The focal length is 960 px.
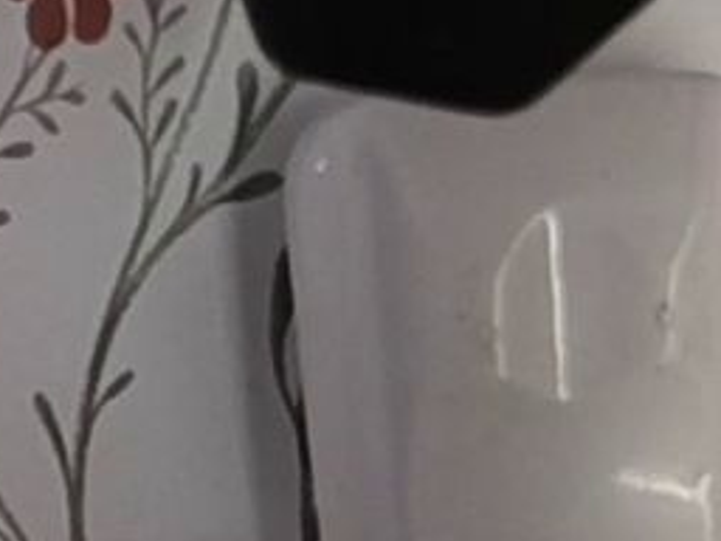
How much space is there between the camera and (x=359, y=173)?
83 mm

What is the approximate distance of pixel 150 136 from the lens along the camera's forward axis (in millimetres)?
100

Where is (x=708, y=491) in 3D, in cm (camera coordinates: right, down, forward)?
(3.3, 2.1, 8.6)

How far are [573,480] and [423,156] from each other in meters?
0.032

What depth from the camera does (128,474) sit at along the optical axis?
0.107 meters

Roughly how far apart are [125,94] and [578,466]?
60 mm

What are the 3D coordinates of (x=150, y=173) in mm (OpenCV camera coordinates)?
(-22, -10, 101)

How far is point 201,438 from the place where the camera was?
0.106 metres

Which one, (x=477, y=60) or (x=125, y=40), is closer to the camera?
(x=477, y=60)

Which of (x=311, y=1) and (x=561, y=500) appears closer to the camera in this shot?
(x=311, y=1)

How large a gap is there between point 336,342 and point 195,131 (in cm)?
2.9

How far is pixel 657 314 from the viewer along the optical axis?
8.2cm

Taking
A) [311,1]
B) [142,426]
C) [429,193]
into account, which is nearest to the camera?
[311,1]

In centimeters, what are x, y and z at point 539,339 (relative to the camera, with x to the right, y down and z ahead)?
(1.5, 0.6, 8.2)

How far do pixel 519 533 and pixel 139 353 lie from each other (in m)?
0.046

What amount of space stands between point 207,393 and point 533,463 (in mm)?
39

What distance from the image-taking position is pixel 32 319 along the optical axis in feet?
0.340

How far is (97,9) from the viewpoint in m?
0.097

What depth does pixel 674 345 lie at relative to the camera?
83 millimetres

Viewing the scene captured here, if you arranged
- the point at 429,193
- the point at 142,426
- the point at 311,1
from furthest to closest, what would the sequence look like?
the point at 142,426 → the point at 429,193 → the point at 311,1

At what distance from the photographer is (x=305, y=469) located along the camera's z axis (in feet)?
0.351
